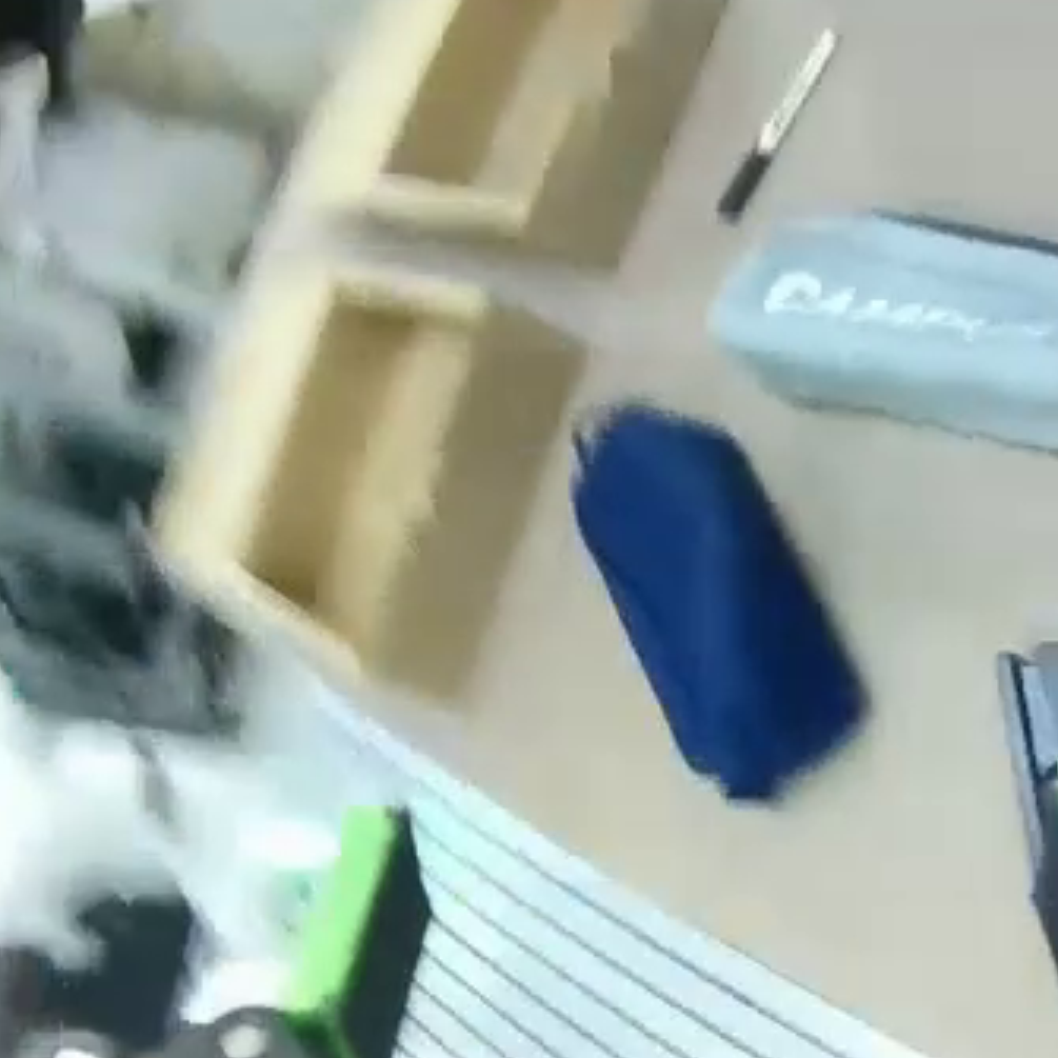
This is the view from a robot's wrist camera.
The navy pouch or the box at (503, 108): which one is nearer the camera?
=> navy pouch
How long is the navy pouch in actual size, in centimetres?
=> 20.7
